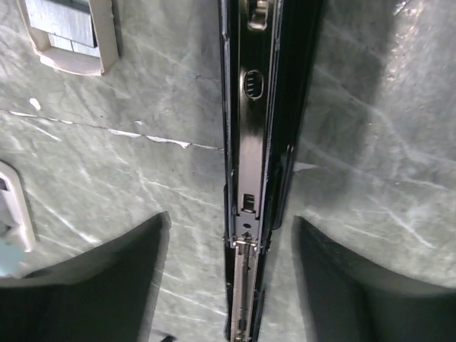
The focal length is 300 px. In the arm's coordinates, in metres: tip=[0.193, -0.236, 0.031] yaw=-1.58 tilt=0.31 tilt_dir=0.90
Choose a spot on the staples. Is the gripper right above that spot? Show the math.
Staples: at (65, 19)
Spot straight below the gripper: (230, 220)
Error right in the picture ≈ -0.066 m
Error up in the picture ≈ 0.085 m
Picture right, in the arm's axes = (cos(yaw), sin(yaw)) = (cos(-1.58), sin(-1.58)) = (-0.009, -1.000)
Picture up, in the arm's axes = (-sin(yaw), cos(yaw)) = (1.000, -0.009)
Move = error right × picture right + error up × picture up = -0.066 × (-0.009, -1.000) + 0.085 × (1.000, -0.009) = (0.086, 0.065) m
Target = tip + move = (0.193, -0.236) + (0.086, 0.065) = (0.279, -0.171) m
Length of the move = √(0.086² + 0.065²) = 0.108 m
Lined up (within 0.02 m)? 0.108 ≥ 0.02, so no
